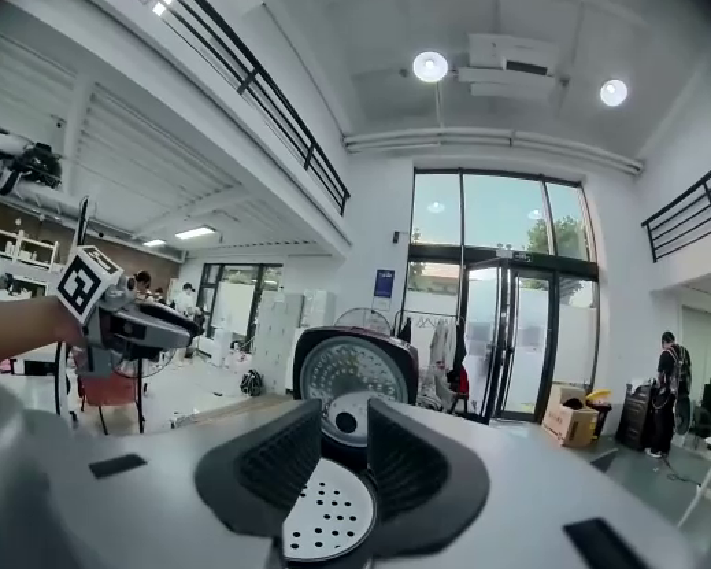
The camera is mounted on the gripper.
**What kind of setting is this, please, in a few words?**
A high-ceilinged indoor workspace

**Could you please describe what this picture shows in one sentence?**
A wide-angle view past two black gripper fingers shows a round appliance with its top open and a perforated white disc in front of it, in a large room with tall glass doors and a few people in the background.

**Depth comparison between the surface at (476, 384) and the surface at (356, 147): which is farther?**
the surface at (356, 147)

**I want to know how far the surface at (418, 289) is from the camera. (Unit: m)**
3.38 m

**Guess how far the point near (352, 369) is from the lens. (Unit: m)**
0.38 m

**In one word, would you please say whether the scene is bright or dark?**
Bright

